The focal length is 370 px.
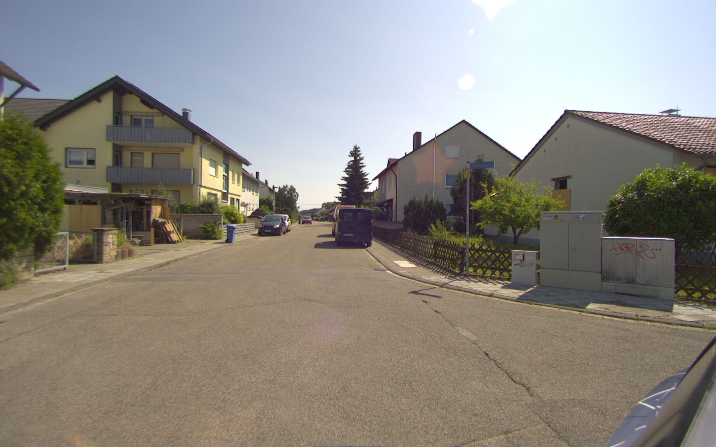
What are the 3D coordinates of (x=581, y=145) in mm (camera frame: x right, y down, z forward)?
(9630, -2992, 15604)

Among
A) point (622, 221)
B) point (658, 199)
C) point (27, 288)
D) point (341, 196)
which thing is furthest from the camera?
point (341, 196)

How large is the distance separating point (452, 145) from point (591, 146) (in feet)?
63.4

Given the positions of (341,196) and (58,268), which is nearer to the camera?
(58,268)

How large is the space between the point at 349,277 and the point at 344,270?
1127 mm

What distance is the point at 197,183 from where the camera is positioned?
2707cm

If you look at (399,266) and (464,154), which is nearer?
(399,266)

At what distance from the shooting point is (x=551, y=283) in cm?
801

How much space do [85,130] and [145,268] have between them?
2208 centimetres

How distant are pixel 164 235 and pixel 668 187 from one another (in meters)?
20.0

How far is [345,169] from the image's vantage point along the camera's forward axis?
64971 millimetres

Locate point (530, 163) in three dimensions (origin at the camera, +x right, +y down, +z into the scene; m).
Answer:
(9.23, -2.79, 19.32)

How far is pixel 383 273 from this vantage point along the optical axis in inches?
388

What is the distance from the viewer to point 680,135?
40.6 feet

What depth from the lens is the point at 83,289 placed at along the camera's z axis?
7558 millimetres

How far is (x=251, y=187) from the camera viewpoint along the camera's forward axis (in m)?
56.1

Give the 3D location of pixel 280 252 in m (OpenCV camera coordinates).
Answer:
(-2.89, 1.28, 14.66)

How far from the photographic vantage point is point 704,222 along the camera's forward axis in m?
8.86

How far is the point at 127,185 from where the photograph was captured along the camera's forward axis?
2796 centimetres

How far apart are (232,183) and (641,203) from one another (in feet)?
110

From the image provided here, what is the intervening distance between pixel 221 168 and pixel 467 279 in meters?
28.6

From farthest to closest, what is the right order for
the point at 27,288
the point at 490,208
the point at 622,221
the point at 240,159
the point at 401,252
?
the point at 240,159, the point at 401,252, the point at 490,208, the point at 622,221, the point at 27,288

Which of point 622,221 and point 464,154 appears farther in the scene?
point 464,154
